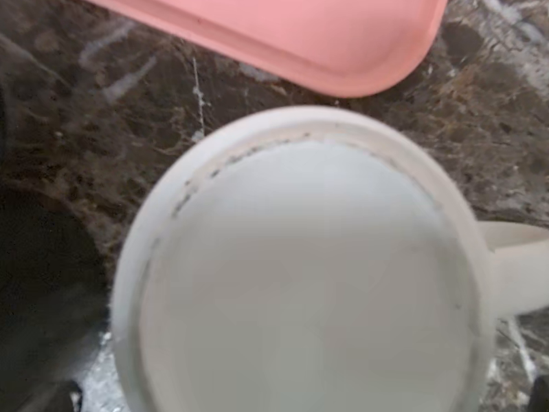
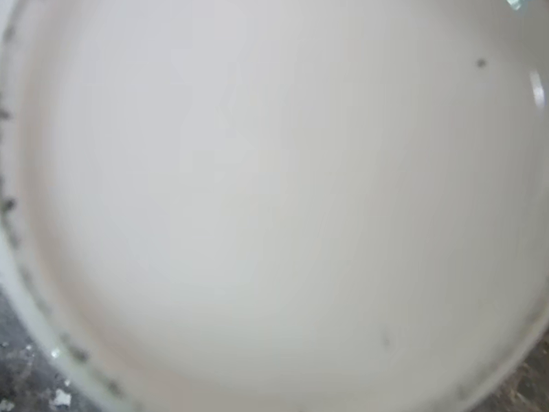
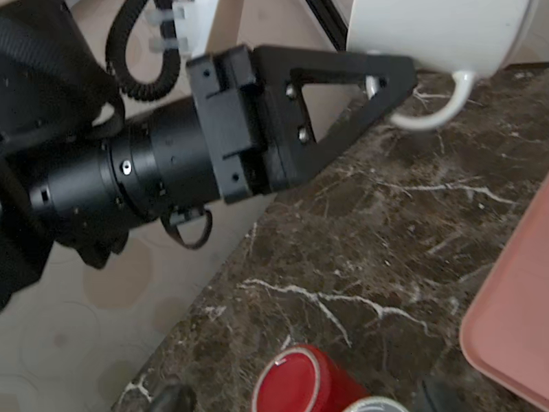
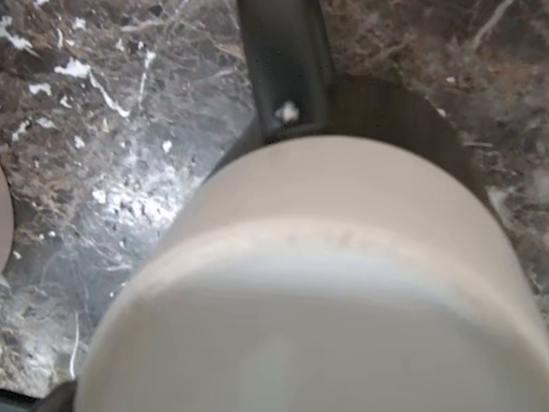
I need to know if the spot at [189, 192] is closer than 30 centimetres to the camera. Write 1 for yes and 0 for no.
1
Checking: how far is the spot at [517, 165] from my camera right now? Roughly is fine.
14 centimetres
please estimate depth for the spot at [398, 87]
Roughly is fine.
14 centimetres
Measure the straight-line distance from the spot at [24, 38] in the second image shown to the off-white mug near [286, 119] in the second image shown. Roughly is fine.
3 centimetres
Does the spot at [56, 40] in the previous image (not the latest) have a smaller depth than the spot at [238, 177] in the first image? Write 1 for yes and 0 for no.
0
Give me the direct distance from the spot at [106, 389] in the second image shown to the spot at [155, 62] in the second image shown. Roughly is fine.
4 centimetres
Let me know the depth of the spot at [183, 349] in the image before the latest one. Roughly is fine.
68 centimetres
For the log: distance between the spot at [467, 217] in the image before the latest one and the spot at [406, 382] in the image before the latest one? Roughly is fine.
18 centimetres
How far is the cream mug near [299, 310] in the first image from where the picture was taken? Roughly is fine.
10 centimetres
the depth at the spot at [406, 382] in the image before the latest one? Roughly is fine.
44 centimetres
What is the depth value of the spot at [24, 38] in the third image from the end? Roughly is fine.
5 centimetres
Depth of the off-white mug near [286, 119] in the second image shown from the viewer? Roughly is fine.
6 centimetres
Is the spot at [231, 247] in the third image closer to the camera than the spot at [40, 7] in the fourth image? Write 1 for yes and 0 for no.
0
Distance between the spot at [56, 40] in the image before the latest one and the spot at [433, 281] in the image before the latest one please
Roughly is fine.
41 centimetres
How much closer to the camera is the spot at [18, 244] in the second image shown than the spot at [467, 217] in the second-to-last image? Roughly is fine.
45 centimetres
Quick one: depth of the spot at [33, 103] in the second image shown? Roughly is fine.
5 centimetres
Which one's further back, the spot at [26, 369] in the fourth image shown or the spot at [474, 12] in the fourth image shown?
the spot at [26, 369] in the fourth image shown
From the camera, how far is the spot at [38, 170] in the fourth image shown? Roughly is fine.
18 centimetres
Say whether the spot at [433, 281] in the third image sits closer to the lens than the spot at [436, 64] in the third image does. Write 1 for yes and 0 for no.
0
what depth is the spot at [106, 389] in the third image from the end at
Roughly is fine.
6 centimetres
